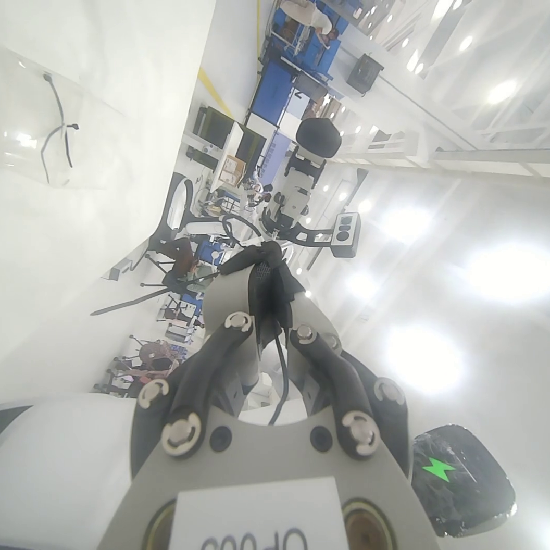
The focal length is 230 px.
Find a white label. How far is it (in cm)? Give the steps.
Pixel: (299, 514)
Opposite edges: (175, 513), (341, 513)
Size in pixels = 341 - 175 = 166 px
Physical size ≈ 3.4 cm
Depth = focal length × physical size / size in pixels = 230 × 3.4 / 166 = 4.7 cm
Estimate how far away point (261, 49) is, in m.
4.672
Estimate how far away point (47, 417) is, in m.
0.339
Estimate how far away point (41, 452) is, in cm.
30.6
